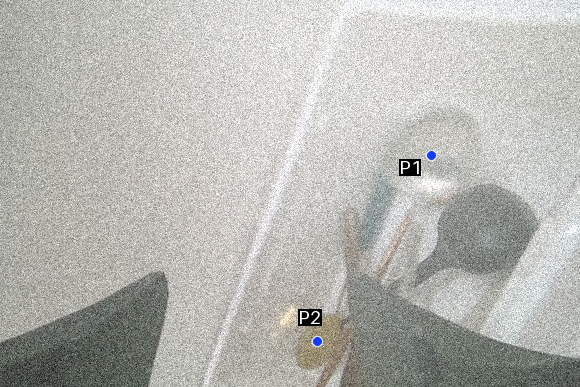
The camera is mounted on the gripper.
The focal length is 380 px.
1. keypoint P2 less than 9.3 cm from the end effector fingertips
no
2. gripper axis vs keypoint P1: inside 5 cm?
no
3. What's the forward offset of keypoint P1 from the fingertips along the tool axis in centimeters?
approx. 10.0 cm
